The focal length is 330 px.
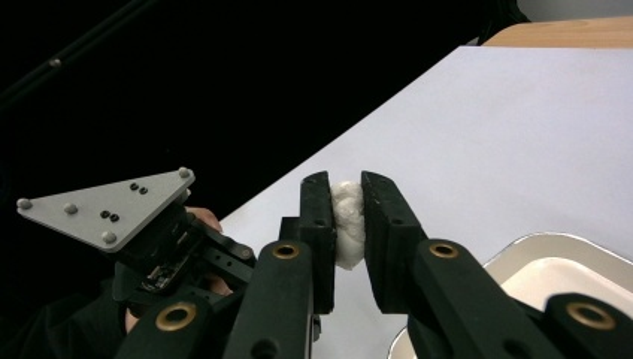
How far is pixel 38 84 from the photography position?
2.966 feet

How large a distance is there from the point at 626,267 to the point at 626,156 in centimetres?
11.2

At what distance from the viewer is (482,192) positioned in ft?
0.942

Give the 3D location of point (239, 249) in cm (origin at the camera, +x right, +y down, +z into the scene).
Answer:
(-5.3, 4.9, 22.6)

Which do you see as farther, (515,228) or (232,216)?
(232,216)

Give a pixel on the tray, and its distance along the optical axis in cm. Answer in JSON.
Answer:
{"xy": [554, 249], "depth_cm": 20.9}

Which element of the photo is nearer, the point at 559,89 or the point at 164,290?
the point at 164,290

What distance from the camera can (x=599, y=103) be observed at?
29.0cm

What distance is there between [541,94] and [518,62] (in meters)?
0.092

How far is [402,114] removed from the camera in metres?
0.466

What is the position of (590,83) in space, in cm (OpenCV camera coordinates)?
(26.9, -9.4, 31.6)

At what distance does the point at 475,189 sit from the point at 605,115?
0.403ft

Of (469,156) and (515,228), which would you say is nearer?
(515,228)

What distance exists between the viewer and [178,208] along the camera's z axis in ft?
0.626

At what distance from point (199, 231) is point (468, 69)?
1.413 feet

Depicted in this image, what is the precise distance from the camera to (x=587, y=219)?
0.728 ft

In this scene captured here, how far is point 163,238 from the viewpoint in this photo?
0.610 ft

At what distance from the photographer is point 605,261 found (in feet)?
0.608
